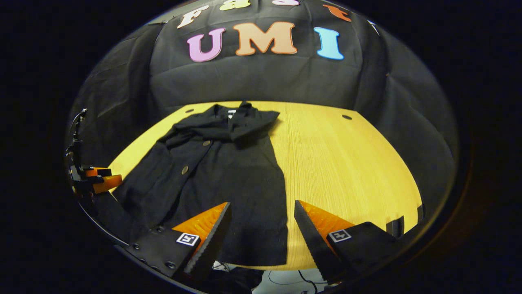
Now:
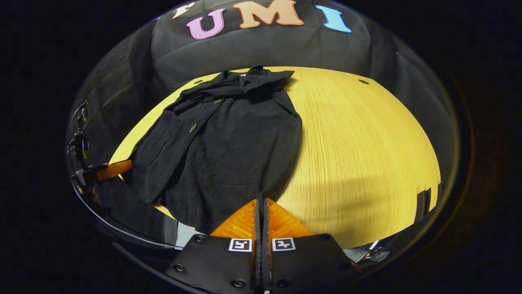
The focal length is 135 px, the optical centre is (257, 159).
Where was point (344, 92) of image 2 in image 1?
[324, 134]
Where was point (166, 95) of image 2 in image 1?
[158, 119]
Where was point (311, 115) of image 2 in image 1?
[289, 163]
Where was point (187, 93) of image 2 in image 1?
[178, 127]
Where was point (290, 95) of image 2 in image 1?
[273, 141]
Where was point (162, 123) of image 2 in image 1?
[154, 155]
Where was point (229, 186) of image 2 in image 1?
hidden
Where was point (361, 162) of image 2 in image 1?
[329, 206]
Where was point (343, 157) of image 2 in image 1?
[312, 204]
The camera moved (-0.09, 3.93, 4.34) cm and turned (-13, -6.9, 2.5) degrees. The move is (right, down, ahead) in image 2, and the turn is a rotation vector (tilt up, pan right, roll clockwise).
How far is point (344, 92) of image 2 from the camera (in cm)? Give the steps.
Match in image 1: (324, 134)
Lens distortion: too large to triangulate
Depth by eye ≈ 31.1 cm
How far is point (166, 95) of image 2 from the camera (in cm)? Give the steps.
Match in image 1: (158, 119)
Lens distortion: too large to triangulate
Depth by eye ≈ 90.6 cm
